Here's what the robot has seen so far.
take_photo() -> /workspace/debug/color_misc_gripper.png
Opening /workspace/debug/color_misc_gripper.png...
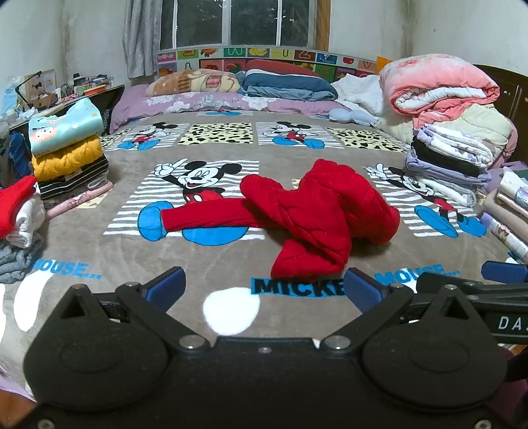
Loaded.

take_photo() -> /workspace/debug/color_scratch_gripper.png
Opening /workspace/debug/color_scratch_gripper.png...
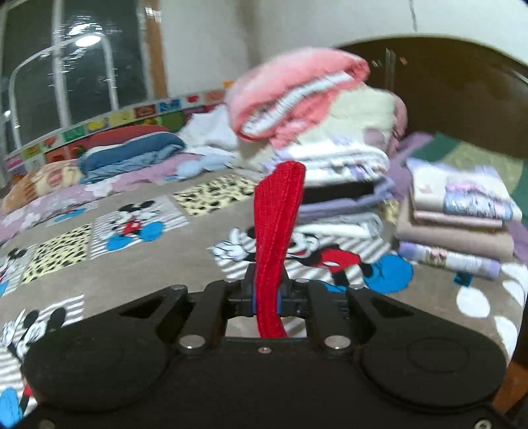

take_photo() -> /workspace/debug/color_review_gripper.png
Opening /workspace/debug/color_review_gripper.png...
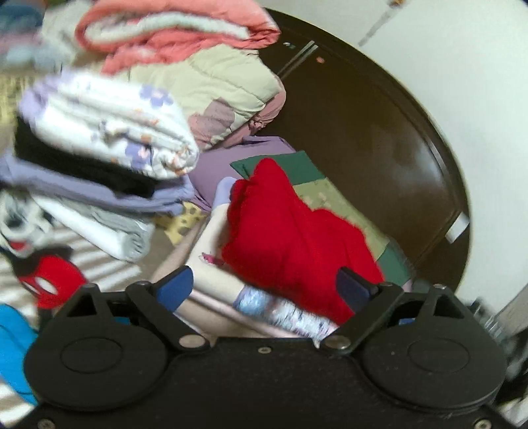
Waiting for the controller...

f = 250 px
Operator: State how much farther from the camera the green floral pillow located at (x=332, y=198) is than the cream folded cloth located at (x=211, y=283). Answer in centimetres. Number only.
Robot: 41.7
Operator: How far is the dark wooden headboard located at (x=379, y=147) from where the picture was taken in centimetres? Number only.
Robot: 66.3
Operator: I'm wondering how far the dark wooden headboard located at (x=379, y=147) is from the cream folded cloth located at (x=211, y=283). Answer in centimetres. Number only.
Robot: 65.9
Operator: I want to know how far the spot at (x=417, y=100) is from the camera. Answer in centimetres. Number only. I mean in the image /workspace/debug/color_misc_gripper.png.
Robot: 84.6
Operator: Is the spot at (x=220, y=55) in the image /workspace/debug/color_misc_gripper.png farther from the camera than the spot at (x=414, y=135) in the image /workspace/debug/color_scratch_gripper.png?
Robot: Yes.
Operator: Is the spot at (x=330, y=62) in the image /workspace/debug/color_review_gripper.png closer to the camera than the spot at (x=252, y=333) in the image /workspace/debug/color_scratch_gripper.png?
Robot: No.
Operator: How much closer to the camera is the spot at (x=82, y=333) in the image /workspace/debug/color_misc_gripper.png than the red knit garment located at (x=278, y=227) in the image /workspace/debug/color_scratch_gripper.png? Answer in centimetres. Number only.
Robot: 5.7
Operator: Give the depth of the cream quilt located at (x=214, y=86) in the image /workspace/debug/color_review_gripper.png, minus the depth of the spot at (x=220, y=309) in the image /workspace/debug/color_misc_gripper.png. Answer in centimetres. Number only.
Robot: 25.7
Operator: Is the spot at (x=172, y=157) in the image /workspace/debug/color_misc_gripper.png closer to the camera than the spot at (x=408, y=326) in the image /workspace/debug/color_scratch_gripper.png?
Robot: No.
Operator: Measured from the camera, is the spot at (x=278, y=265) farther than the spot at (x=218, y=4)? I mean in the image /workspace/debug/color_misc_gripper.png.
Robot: No.
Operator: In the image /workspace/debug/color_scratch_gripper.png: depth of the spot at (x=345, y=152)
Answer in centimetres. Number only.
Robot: 46.3
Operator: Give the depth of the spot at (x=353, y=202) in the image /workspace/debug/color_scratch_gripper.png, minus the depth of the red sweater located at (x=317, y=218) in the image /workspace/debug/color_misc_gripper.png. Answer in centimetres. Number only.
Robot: 17.8
